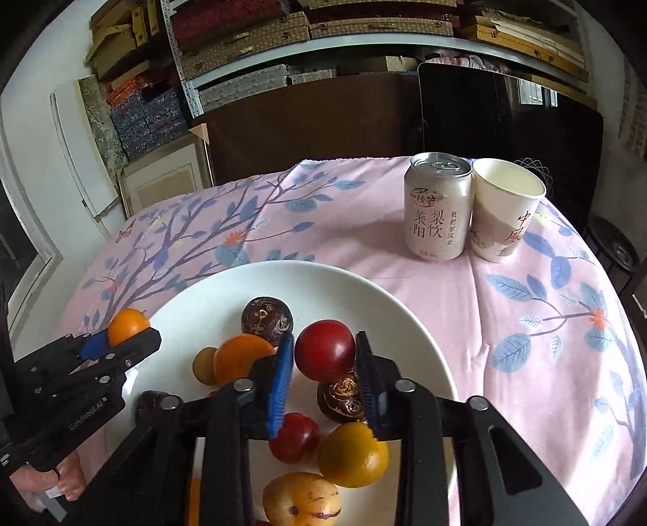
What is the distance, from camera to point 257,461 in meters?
0.12

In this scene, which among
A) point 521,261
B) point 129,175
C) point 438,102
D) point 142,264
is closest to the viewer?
point 521,261

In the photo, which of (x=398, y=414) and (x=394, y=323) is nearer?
(x=398, y=414)

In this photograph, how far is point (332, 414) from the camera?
0.12 meters

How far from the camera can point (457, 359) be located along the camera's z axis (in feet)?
0.50

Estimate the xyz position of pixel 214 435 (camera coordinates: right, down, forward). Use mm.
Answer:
(-30, 43, 53)

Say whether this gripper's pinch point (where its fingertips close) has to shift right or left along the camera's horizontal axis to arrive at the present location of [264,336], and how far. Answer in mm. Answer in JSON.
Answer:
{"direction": "left", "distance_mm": 44}

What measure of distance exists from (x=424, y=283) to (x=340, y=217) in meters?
0.13

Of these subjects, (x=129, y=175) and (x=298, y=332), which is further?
(x=129, y=175)

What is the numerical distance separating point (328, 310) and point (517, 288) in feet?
0.56

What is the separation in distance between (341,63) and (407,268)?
1002mm

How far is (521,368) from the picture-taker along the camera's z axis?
13.0 cm

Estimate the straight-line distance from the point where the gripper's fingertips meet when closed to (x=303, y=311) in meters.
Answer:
0.07

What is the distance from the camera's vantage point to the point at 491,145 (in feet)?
2.19

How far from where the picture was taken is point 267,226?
302 mm

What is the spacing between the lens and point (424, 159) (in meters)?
0.19

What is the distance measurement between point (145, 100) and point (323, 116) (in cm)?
98.4

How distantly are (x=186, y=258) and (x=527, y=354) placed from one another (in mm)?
386

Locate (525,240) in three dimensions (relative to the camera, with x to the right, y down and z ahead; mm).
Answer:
(217, -38, 204)

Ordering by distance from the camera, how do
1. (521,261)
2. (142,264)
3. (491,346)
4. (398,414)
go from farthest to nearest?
(142,264) > (521,261) > (491,346) > (398,414)

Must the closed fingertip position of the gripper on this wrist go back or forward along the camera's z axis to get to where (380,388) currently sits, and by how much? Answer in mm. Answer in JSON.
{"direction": "back", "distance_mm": 51}

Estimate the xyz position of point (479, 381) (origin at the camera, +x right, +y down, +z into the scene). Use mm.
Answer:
(106, 73, 136)

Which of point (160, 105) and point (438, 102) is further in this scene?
point (160, 105)

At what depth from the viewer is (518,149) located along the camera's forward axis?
643 millimetres

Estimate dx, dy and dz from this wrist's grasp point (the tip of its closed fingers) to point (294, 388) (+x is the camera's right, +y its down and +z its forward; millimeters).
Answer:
(-22, 40, 28)

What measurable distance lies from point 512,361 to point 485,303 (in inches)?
2.20

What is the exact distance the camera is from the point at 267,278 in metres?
0.21
